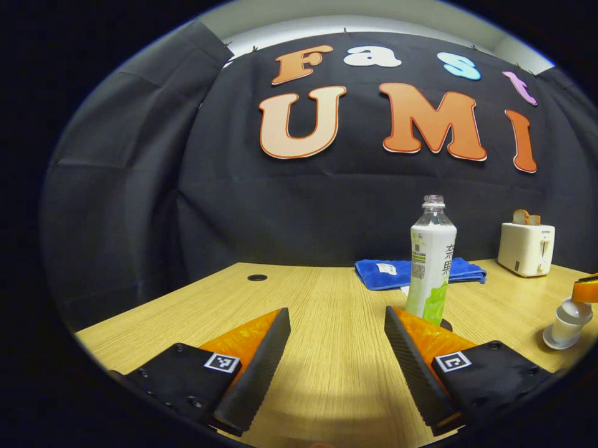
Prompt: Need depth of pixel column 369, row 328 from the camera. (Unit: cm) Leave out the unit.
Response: 25.2

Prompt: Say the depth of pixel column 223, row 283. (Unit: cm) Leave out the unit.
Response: 47.3

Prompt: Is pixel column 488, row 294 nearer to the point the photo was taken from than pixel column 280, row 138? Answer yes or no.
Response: yes

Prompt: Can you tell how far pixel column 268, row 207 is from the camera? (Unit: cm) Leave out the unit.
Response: 65.4

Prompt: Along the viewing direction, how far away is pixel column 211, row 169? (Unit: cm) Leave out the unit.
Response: 71.2

